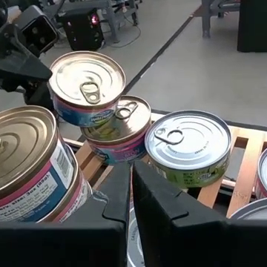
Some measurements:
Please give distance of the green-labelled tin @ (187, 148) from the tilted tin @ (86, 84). 12.1 cm.
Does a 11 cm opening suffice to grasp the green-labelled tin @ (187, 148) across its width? Yes.
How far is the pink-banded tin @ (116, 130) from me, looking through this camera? 26.6 cm.
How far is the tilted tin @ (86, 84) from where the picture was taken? 25.5 cm.
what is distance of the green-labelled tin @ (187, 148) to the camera 23.8 cm.
